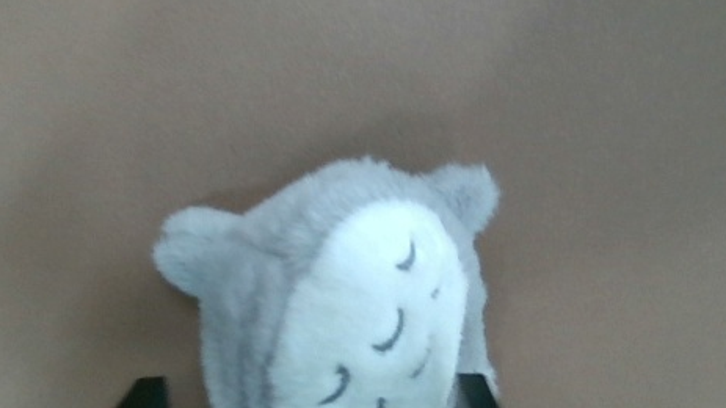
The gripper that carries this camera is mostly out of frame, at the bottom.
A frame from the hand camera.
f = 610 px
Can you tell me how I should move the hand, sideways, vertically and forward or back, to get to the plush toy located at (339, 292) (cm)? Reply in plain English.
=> To get to the plush toy located at (339, 292): 0.8 cm to the right, 3.6 cm up and 2.2 cm back.
